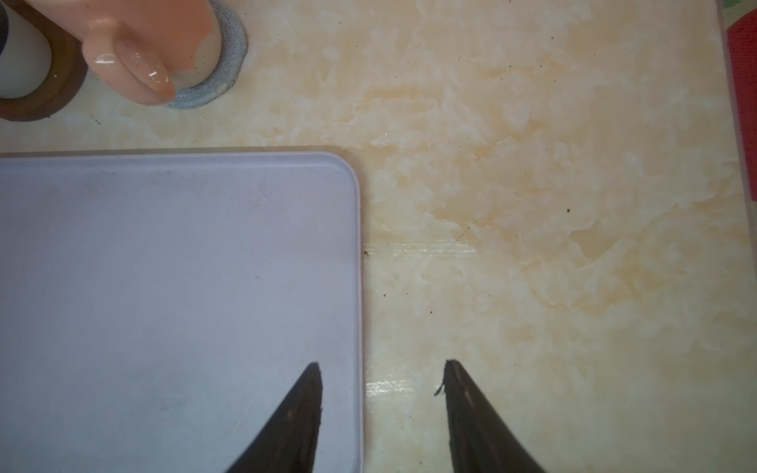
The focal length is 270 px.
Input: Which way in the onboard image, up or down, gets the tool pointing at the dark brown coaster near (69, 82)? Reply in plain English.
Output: In the picture, up.
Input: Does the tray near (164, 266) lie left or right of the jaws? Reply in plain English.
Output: Going by the photo, left.
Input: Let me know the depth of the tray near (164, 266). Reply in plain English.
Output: 0.231 m.
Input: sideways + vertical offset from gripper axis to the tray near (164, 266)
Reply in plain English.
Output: Move 0.187 m left and 0.046 m down.
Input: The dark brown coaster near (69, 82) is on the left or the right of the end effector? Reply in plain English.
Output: left
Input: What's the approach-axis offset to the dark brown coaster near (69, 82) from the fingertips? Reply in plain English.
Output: 0.212 m in the pointing direction.
